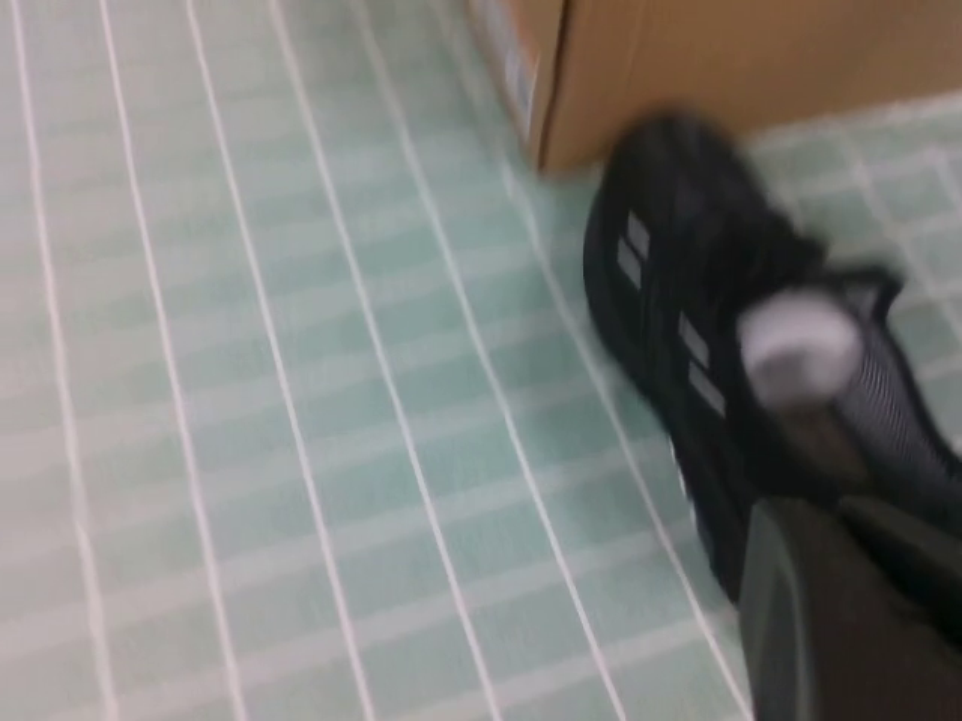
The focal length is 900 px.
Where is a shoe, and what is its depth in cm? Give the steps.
Location: (767, 361)
Opposite edges: (633, 384), (897, 295)
Span in pixels = sqrt((897 - 633)**2 + (384 - 295)**2) = 279 px
Actual span ~ 11.8 cm
Depth = focal length * actual span / span in pixels = 900 * 11.8 / 279 = 38.1 cm
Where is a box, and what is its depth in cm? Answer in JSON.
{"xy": [579, 66], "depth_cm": 43.0}
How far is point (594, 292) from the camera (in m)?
0.445
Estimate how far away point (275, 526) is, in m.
0.394
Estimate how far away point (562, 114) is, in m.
0.454
